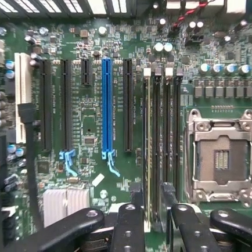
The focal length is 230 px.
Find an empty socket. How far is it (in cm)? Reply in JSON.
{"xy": [221, 159], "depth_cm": 23.2}
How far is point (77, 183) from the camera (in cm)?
23.3
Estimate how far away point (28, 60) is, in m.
0.22
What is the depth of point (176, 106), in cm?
23.0
